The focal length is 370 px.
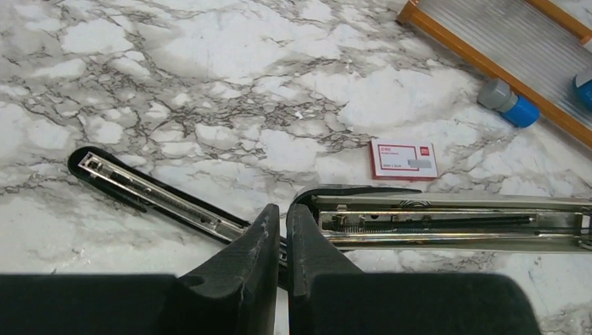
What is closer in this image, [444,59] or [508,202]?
[508,202]

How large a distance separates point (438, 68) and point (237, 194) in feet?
0.93

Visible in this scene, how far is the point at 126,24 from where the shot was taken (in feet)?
1.16

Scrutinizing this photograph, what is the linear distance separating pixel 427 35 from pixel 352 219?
373 millimetres

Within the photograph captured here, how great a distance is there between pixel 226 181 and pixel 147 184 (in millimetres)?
68

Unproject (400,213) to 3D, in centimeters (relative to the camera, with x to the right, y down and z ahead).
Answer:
(4.5, 2.0, 15.6)

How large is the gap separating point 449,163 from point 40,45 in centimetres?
40.9

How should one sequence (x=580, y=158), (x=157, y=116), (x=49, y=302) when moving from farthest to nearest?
1. (x=580, y=158)
2. (x=157, y=116)
3. (x=49, y=302)

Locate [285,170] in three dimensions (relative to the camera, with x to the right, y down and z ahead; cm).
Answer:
(-1.0, 0.2, 34.0)

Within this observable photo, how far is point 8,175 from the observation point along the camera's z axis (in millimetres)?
285

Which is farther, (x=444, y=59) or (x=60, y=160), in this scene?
(x=444, y=59)

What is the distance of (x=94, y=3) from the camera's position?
0.35 m

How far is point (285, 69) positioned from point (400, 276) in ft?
1.19

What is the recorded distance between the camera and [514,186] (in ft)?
1.30

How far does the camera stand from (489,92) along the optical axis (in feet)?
1.34

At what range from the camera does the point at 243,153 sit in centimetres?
33.7

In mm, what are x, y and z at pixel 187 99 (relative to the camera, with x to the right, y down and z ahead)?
(-101, -63, 341)

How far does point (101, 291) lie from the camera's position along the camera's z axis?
0.110 ft

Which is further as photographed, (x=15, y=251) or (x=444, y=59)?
(x=444, y=59)

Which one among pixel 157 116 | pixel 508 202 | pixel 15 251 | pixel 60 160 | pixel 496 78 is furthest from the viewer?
pixel 496 78

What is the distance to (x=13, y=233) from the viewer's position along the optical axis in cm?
27.3

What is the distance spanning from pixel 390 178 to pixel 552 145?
0.768ft

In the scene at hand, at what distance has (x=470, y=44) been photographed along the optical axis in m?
0.43
